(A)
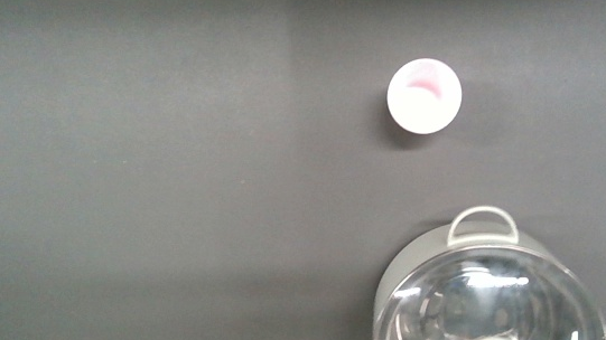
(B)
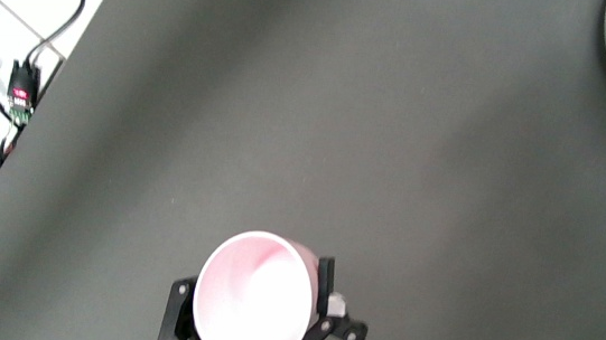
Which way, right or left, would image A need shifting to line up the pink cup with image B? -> left
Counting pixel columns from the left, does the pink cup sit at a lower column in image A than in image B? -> no
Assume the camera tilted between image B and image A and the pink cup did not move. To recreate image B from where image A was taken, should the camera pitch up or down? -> up
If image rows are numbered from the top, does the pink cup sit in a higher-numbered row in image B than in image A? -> yes
